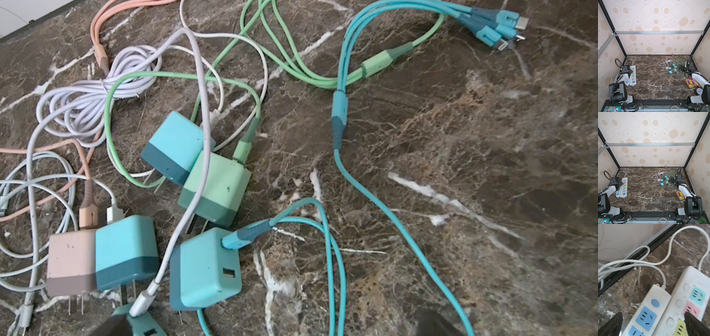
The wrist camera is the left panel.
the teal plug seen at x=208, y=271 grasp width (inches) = 1.9
